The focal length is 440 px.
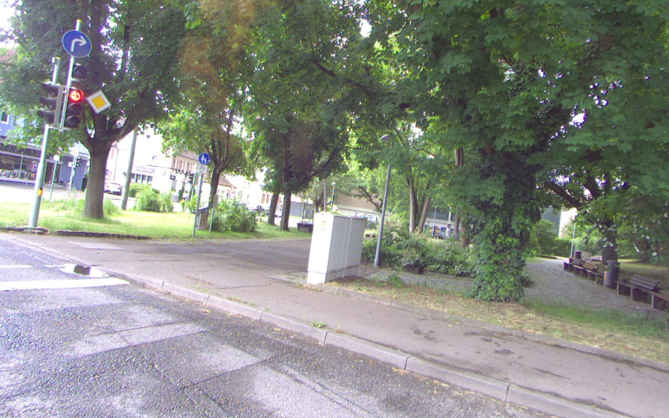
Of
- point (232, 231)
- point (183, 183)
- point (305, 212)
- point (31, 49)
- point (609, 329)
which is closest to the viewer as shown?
point (609, 329)

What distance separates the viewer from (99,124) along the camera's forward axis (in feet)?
51.7

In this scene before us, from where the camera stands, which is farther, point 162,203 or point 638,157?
point 162,203

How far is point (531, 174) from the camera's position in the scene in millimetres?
8336

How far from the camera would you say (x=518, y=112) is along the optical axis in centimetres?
583

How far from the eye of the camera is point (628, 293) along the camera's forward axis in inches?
608

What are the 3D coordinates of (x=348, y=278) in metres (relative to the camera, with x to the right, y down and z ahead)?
(0.30, 1.42, 9.45)

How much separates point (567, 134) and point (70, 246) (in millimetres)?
9786

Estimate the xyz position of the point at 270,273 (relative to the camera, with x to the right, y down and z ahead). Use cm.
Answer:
(-140, 136, 982)

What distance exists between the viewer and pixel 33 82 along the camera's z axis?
49.8 feet

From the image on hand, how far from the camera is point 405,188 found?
42901mm

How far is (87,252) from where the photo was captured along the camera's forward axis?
369 inches

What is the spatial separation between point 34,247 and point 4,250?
664 mm

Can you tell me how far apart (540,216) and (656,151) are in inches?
98.6

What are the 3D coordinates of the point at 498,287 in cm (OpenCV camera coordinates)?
(313, 144, 834)

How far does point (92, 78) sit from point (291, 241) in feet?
33.4

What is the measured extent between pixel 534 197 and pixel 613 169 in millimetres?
1979

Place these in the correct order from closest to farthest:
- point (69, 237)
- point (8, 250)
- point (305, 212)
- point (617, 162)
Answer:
point (617, 162), point (8, 250), point (69, 237), point (305, 212)

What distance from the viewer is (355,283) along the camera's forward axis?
8.84 meters

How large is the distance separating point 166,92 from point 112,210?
34.0 ft

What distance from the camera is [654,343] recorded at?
21.8 feet

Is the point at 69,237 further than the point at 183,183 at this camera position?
No

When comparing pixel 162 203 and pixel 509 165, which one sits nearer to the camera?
pixel 509 165
